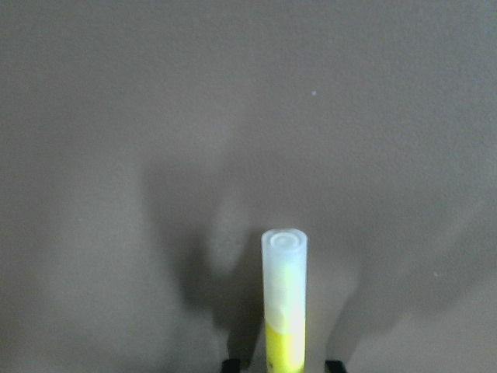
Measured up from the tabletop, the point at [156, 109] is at 0.000 m.
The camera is 0.115 m above the tabletop.
